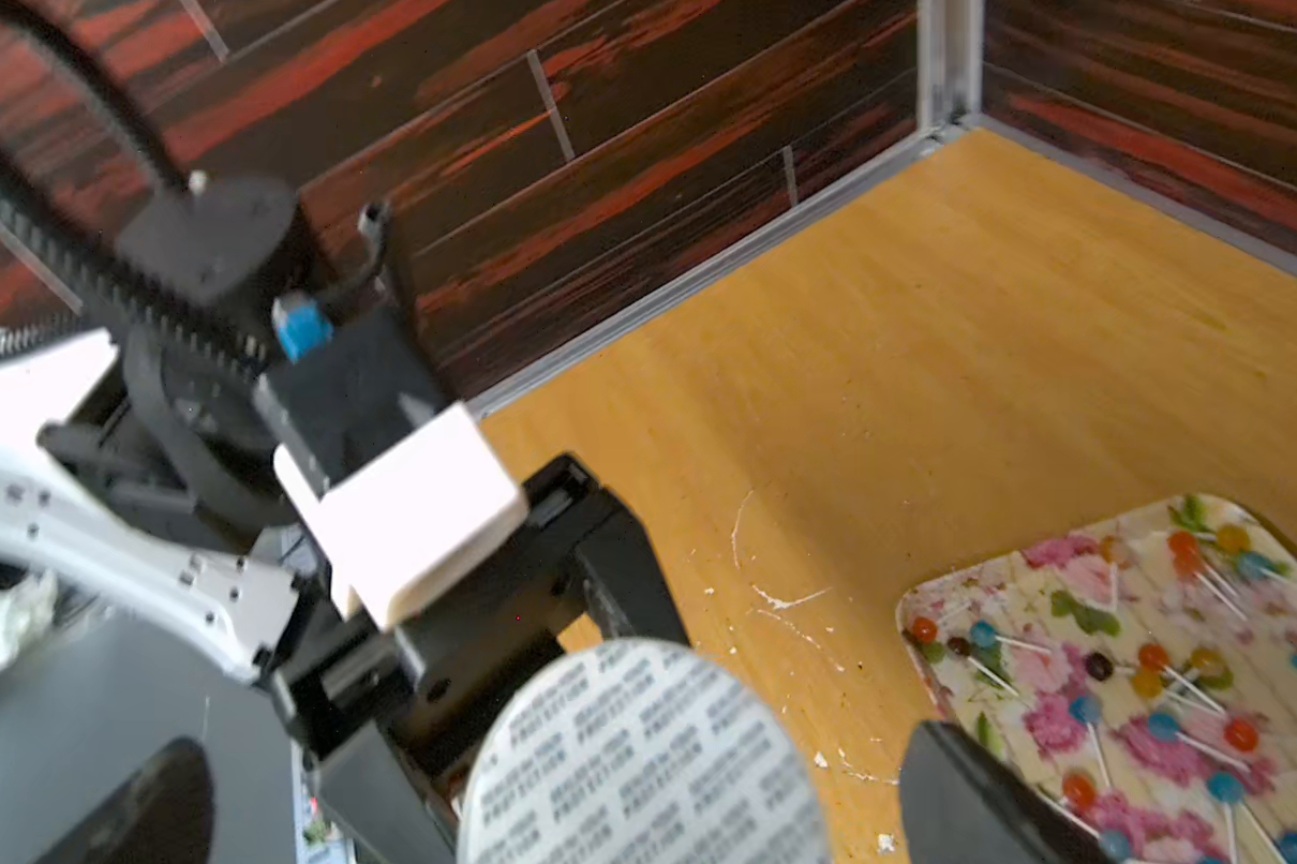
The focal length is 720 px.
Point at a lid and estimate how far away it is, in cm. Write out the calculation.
Pixel: (651, 836)
Endpoints: (460, 822), (824, 822)
Size in pixels = 824 - 460 = 364 px
Real size ≈ 5.3 cm
Depth = focal length × real size / size in pixels = 720 × 5.3 / 364 = 10.5 cm
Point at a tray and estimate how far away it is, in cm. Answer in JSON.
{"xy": [940, 604], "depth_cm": 47.5}
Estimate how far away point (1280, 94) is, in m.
0.512
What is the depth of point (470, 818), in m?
0.106
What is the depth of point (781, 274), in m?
0.732
